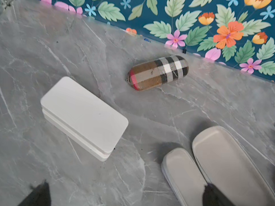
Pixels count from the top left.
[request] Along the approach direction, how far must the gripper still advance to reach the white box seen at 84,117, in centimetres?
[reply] 19 centimetres.
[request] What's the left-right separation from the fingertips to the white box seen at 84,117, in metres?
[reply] For the white box seen at 84,117: 0.07 metres left.
